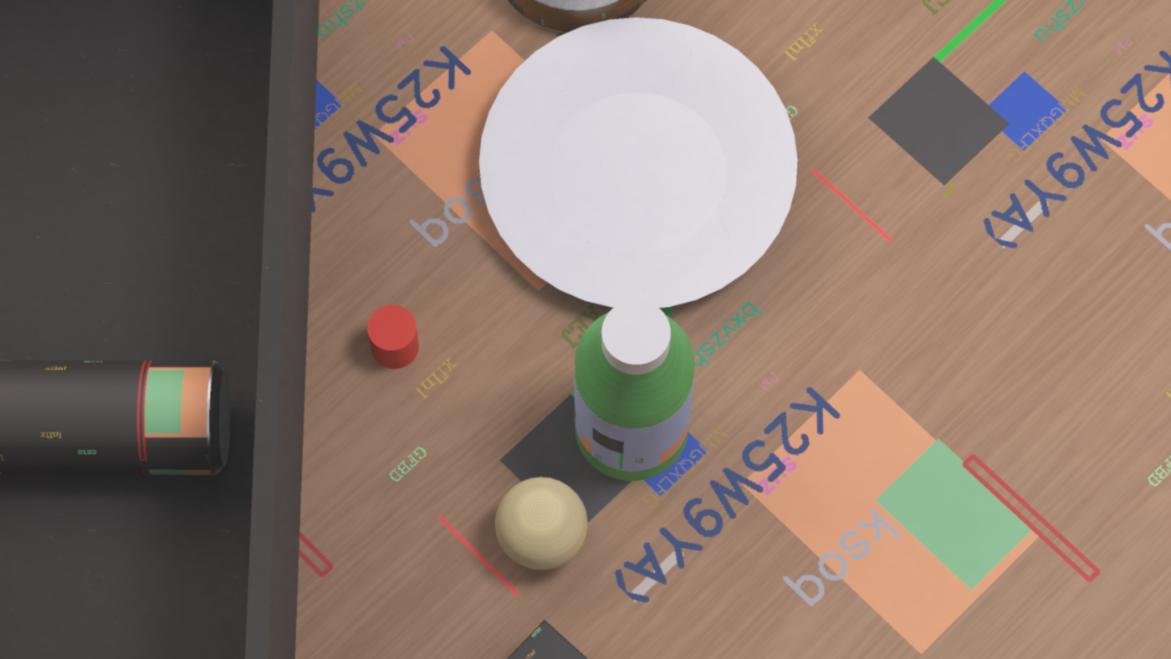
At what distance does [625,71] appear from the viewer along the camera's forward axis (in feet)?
4.97

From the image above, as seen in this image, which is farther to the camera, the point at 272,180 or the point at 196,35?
the point at 196,35

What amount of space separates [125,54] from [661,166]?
0.893 feet

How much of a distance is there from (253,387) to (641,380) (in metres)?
0.21

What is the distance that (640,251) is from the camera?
1.49 m

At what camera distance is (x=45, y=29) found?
1530 mm

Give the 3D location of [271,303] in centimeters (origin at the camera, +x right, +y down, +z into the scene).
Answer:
(-13.8, -1.1, 135.4)

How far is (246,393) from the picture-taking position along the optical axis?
4.799ft

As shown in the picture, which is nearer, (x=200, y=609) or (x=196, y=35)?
(x=200, y=609)

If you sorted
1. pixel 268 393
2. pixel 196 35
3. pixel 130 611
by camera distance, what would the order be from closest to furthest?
pixel 268 393, pixel 130 611, pixel 196 35

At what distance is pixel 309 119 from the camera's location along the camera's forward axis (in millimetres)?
1488

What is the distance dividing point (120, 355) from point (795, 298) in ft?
1.07

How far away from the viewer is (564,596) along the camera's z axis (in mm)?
1431

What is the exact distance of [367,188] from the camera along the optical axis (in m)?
1.50

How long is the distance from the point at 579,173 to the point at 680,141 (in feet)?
0.17

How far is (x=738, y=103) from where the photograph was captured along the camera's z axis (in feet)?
4.94

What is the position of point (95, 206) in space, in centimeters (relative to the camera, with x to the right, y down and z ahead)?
(-23.9, -6.0, 149.7)
